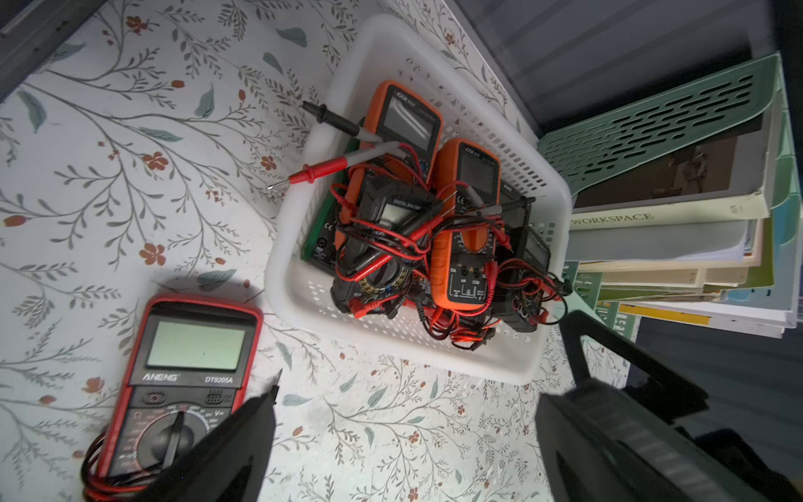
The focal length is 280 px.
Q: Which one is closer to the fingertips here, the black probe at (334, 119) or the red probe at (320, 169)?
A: red probe
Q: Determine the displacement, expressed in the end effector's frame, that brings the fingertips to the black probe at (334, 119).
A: left by 0.049 m, then up by 0.075 m, then forward by 0.168 m
